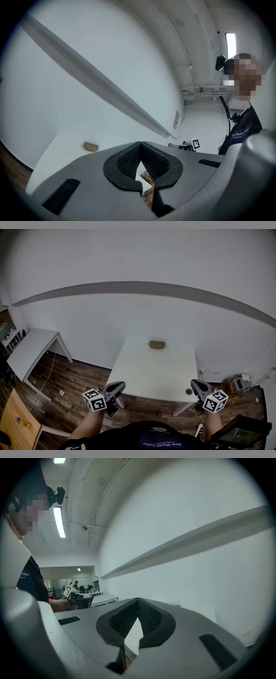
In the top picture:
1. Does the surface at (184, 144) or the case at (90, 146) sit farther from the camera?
the case at (90, 146)
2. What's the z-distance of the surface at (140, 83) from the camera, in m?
0.875 m
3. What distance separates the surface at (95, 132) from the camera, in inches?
27.1 in
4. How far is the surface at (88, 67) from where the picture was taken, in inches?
21.4 in
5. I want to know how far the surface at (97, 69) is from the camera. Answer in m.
0.510 m
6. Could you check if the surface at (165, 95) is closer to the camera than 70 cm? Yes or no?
no
